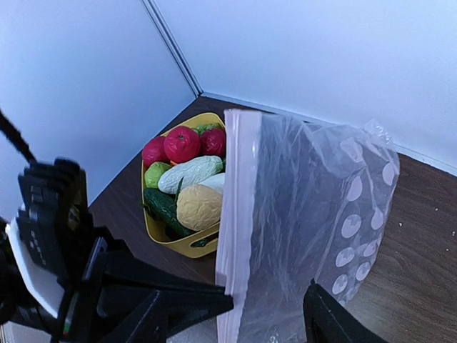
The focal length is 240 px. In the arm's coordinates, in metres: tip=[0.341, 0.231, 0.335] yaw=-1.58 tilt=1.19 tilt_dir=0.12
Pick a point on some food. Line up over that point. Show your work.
Food: at (198, 210)
Spot straight below the gripper: (302, 334)
Offset right in the image ≈ -0.111 m
Offset up in the image ≈ 0.173 m
Image right, in the arm's axes = (cos(yaw), sin(yaw)) = (cos(-1.58), sin(-1.58)) = (-0.009, -1.000)
Image up, in the arm's axes = (-sin(yaw), cos(yaw)) = (1.000, -0.009)
Move = offset right × image right + offset up × image up = -0.111 × (-0.009, -1.000) + 0.173 × (1.000, -0.009) = (0.174, 0.109) m
New position = tip + move = (0.341, 0.231) + (0.174, 0.109) = (0.515, 0.340) m
Length of the move = √(0.174² + 0.109²) = 0.205 m
Lined up before the move (within 0.02 m)? 0.205 ≥ 0.02, so no
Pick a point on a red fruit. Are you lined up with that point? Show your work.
Red fruit: at (181, 144)
Spot straight below the gripper: (302, 334)
Offset right in the image ≈ -0.151 m
Offset up in the image ≈ 0.318 m
Image right, in the arm's axes = (cos(yaw), sin(yaw)) = (cos(-1.58), sin(-1.58)) = (-0.009, -1.000)
Image up, in the arm's axes = (-sin(yaw), cos(yaw)) = (1.000, -0.009)
Move = offset right × image right + offset up × image up = -0.151 × (-0.009, -1.000) + 0.318 × (1.000, -0.009) = (0.319, 0.148) m
New position = tip + move = (0.341, 0.231) + (0.319, 0.148) = (0.660, 0.379) m
Length of the move = √(0.319² + 0.148²) = 0.352 m
Lined up (within 0.02 m)? 0.352 ≥ 0.02, so no
